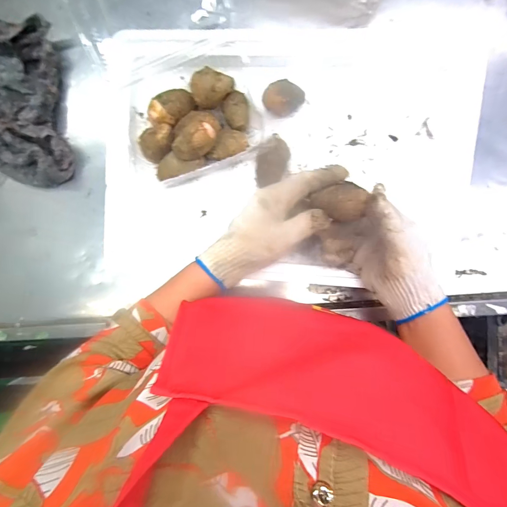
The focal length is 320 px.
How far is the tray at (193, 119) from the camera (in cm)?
39.8
